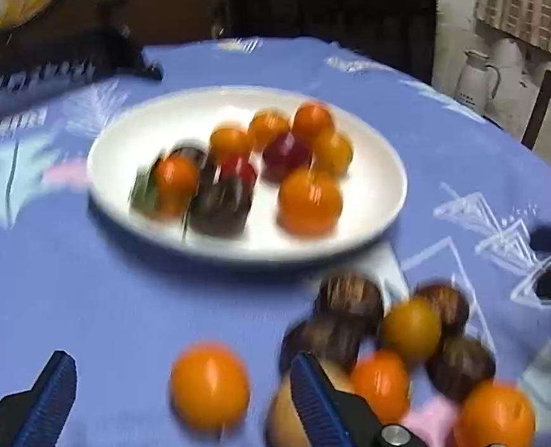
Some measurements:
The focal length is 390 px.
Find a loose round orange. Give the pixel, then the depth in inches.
x=208, y=393, 5.9 inches
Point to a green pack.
No green pack in this image
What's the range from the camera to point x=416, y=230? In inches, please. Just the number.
12.1
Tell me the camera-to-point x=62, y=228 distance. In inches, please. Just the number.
10.1
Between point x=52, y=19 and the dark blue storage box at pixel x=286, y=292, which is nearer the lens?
Can't see any dark blue storage box
